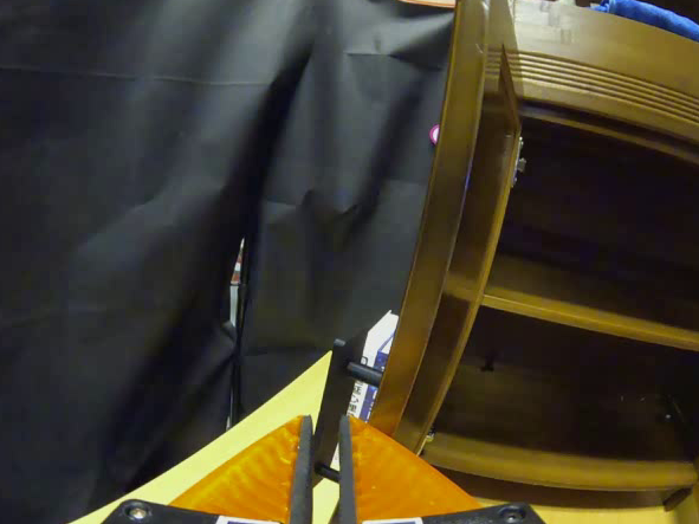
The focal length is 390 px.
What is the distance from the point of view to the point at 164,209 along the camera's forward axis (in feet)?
1.609

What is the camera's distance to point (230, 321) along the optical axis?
29.94 inches

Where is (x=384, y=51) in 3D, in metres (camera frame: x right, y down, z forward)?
(0.075, -0.468, 0.636)

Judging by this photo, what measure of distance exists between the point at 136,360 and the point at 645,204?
921 mm

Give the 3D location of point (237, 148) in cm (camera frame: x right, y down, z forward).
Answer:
(-17.2, -19.8, 53.9)

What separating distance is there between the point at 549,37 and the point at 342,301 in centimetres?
67.3

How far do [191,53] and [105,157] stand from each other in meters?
0.211

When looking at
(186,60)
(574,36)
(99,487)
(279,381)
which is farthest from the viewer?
(279,381)

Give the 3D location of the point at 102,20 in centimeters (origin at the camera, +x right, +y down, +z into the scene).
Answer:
(-31.1, -34.5, 30.7)

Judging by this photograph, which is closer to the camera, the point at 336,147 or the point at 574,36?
the point at 574,36

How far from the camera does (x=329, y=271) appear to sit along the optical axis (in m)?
0.768

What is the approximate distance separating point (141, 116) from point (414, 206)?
50.9 centimetres

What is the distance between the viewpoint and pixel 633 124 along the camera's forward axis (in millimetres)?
247

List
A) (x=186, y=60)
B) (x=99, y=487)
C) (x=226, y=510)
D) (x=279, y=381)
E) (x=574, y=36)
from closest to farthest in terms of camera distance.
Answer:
(x=226, y=510) → (x=574, y=36) → (x=186, y=60) → (x=99, y=487) → (x=279, y=381)

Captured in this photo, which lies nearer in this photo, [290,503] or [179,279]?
[290,503]

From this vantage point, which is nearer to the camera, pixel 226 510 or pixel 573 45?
pixel 226 510

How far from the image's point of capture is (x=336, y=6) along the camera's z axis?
0.617 m

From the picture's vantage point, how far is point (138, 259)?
0.484m

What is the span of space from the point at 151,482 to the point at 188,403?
365mm

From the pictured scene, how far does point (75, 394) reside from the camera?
0.442m

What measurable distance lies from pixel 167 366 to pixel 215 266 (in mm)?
239

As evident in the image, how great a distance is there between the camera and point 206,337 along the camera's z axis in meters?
0.717

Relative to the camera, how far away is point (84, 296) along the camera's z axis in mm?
425
